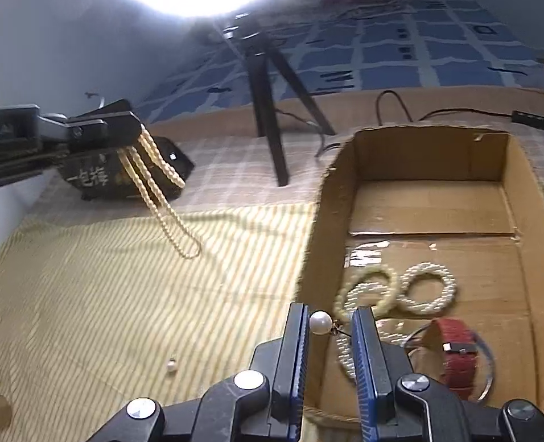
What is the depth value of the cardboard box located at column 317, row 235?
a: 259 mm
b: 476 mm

a

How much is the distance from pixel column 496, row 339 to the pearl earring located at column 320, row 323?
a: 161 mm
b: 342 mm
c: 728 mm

a

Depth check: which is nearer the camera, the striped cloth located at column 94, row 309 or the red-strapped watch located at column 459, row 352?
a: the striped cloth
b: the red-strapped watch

b

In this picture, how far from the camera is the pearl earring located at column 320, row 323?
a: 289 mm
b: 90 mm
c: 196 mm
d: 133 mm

d

